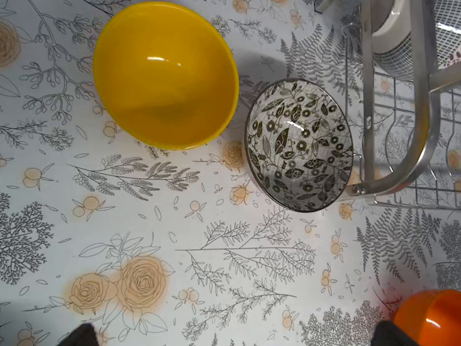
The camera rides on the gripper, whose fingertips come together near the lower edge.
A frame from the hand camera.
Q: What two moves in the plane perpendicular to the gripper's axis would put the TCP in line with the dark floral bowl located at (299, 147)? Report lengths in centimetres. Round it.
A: 7cm to the right, 3cm down.
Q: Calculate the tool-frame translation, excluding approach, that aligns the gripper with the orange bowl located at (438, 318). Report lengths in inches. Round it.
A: 10in to the right, 9in down.
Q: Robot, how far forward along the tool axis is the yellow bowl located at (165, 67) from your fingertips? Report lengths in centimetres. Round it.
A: 21cm.
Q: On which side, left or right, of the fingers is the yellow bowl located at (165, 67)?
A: Left.
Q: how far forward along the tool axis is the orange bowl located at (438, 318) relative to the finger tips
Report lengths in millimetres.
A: 176mm.
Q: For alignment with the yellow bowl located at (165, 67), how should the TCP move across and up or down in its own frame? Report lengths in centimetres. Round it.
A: 6cm to the left, 5cm up.
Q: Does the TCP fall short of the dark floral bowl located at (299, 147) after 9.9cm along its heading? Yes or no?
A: Yes.
